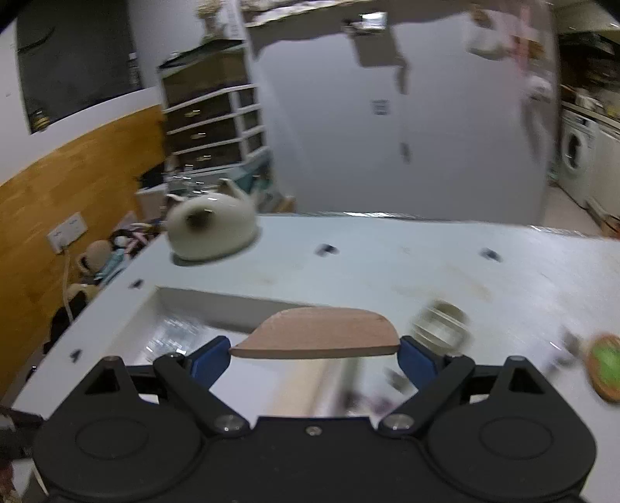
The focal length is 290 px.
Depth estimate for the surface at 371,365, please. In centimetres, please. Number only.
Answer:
27.0
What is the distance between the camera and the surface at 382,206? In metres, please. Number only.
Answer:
1.086
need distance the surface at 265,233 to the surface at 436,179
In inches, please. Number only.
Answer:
29.0
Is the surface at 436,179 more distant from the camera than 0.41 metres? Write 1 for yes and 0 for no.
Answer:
1
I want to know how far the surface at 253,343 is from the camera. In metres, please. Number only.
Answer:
0.123
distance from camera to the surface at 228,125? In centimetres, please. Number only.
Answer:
85.4
